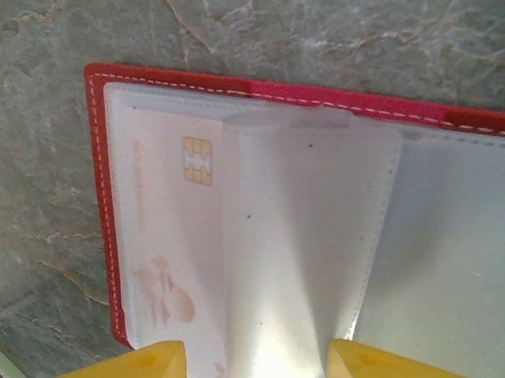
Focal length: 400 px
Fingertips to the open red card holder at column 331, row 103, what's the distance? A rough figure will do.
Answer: 6 cm
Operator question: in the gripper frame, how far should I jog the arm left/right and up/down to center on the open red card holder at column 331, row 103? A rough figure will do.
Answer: Right by 2 cm; up by 6 cm
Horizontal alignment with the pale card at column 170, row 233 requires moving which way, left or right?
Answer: Left
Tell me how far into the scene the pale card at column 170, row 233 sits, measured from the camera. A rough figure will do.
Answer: 12 cm
